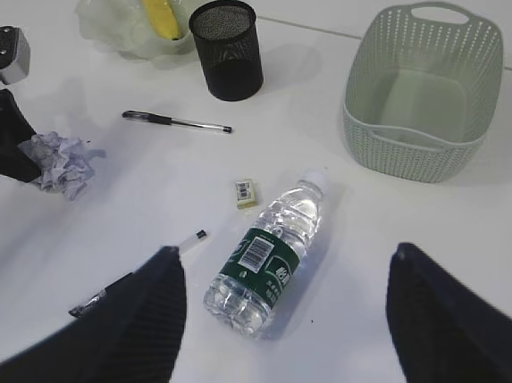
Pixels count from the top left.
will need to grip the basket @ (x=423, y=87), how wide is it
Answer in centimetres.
About 15.9 centimetres
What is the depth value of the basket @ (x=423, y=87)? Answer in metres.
About 0.588 metres
